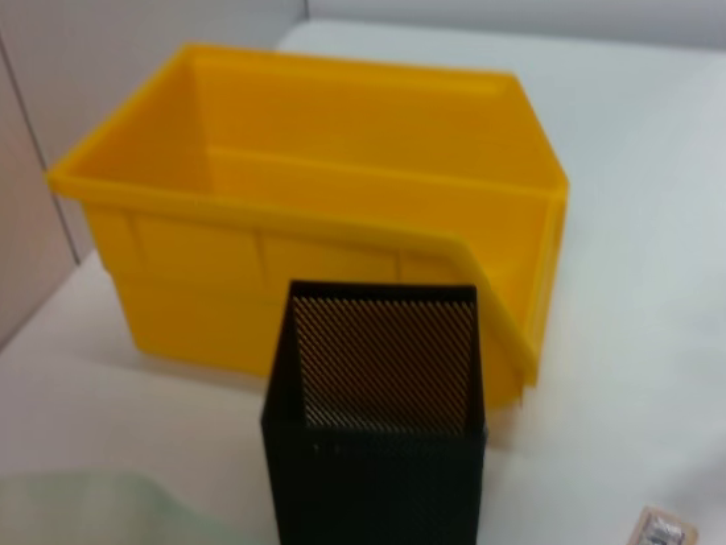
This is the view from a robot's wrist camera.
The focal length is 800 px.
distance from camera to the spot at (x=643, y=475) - 0.365 m
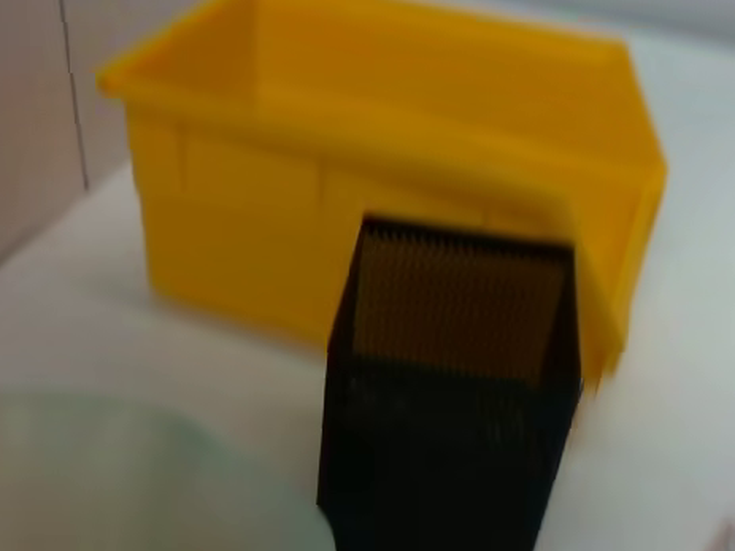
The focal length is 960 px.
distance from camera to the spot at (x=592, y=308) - 0.348 m
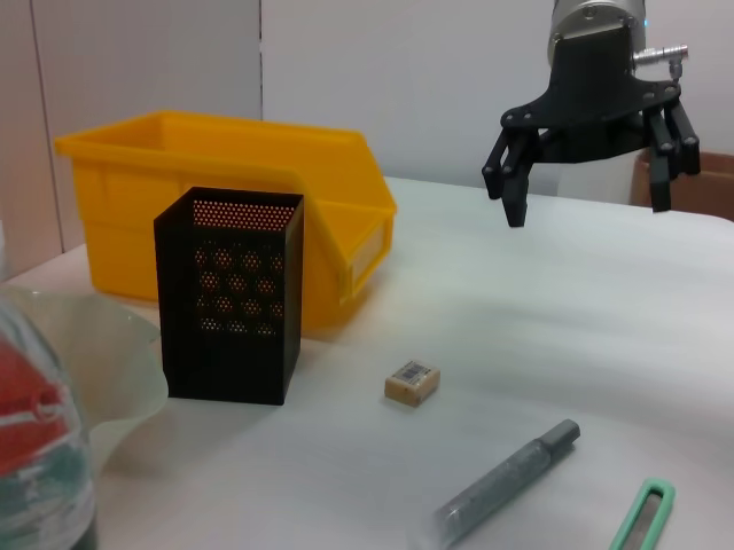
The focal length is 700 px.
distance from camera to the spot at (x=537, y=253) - 0.671 m
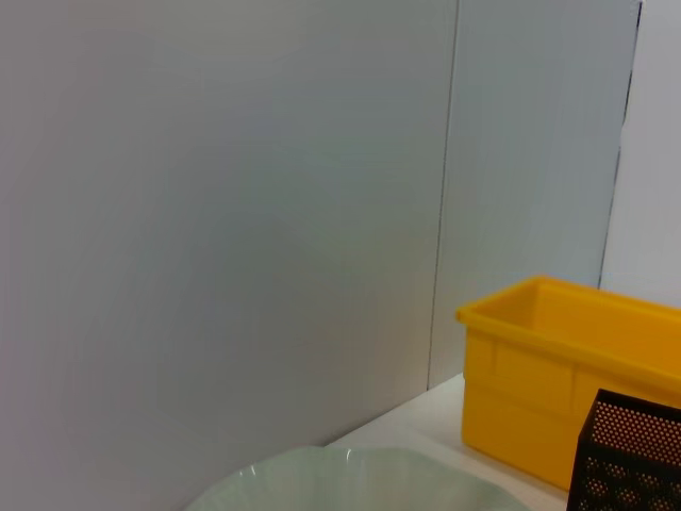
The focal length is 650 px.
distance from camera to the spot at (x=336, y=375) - 0.526 m
